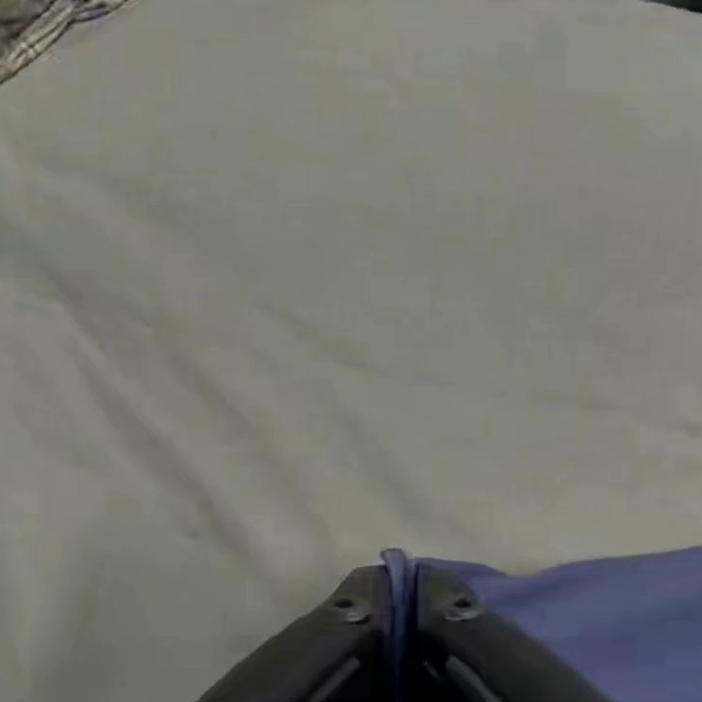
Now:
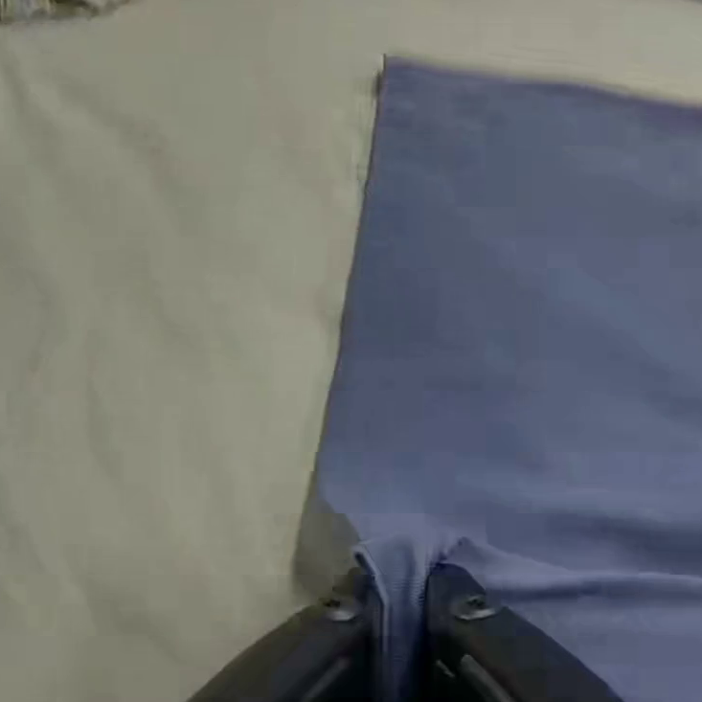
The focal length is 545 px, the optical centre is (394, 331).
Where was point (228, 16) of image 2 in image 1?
[133, 117]
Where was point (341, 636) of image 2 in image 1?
on the gripper
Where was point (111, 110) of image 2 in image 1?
out of view
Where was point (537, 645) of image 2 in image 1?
on the gripper
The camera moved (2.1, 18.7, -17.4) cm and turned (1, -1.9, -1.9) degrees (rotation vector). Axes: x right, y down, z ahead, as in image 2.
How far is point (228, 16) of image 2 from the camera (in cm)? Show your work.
Same point in image 1: (133, 117)
Lens distortion: too large to triangulate
Estimated depth ≈ 48.0 cm
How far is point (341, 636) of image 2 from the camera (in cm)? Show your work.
Same point in image 1: it moves with the camera, so can't triangulate
Estimated depth ≈ 8.2 cm
